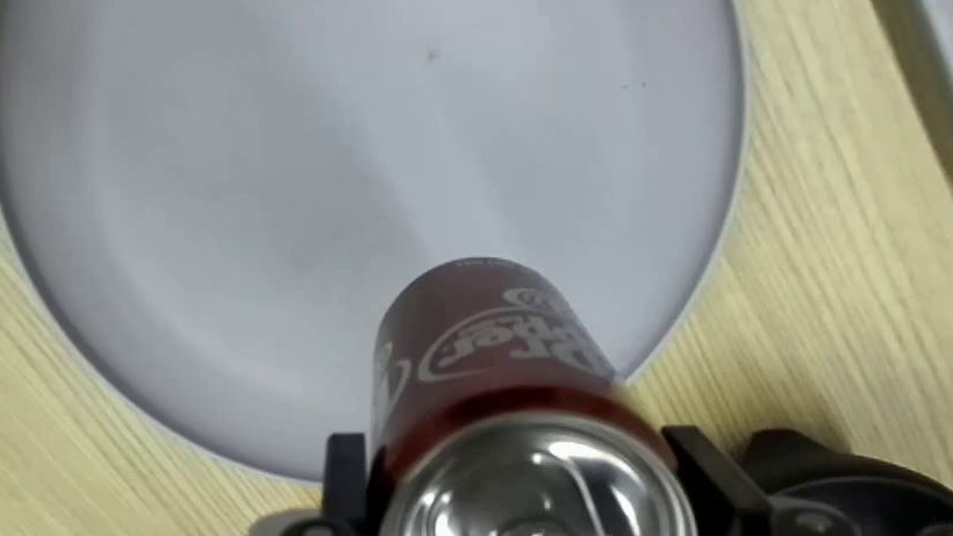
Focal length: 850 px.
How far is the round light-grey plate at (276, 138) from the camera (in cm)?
31.4
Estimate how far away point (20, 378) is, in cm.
35.9
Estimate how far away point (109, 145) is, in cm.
31.1
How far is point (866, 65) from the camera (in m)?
0.288
